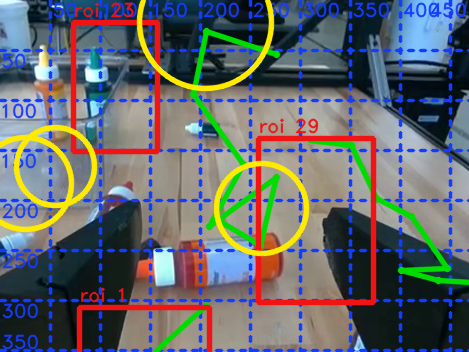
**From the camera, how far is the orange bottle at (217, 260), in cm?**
27.5 cm

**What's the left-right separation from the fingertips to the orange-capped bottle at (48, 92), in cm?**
Left: 18.2 cm

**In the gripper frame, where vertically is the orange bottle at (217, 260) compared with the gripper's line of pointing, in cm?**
Down: 11.3 cm

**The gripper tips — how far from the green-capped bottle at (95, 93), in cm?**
37.0 cm

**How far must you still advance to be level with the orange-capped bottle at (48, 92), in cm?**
29.5 cm

